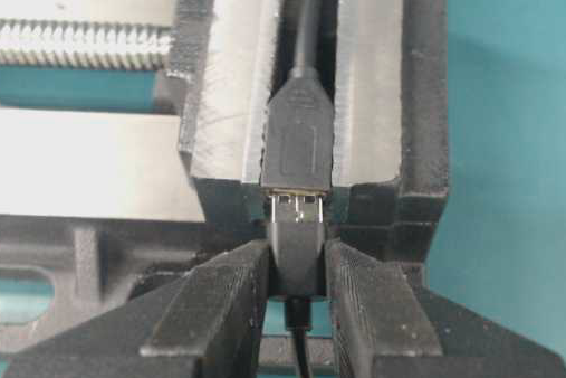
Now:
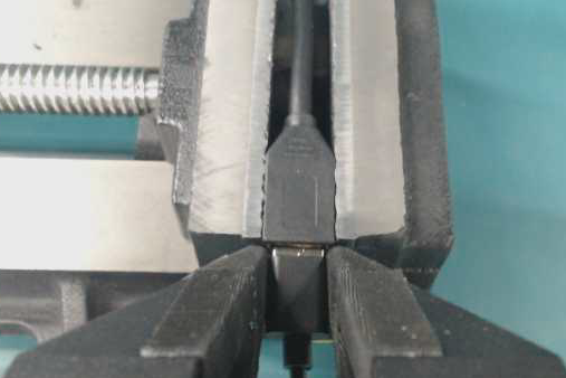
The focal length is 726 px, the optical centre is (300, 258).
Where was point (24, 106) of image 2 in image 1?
[43, 61]
